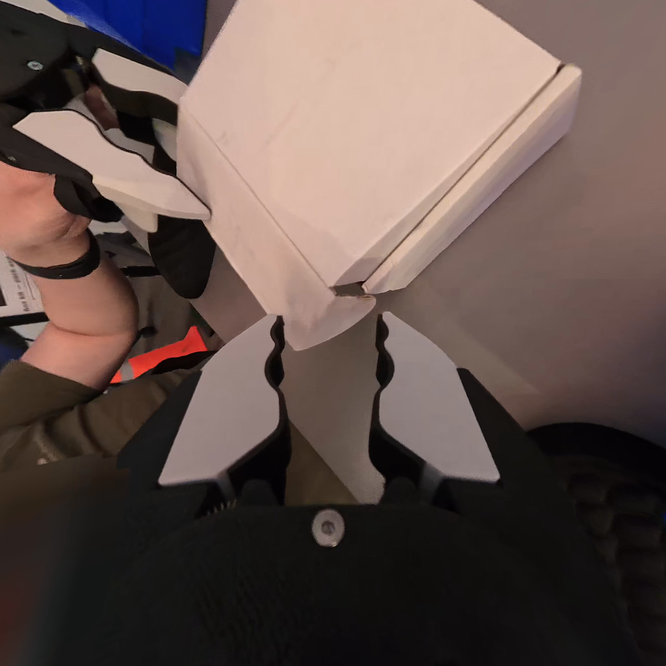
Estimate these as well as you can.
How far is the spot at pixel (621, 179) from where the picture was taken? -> ~12.0 cm
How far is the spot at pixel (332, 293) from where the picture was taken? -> ~12.5 cm
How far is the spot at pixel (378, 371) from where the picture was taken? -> ~11.0 cm
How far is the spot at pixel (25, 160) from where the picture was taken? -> ~13.9 cm
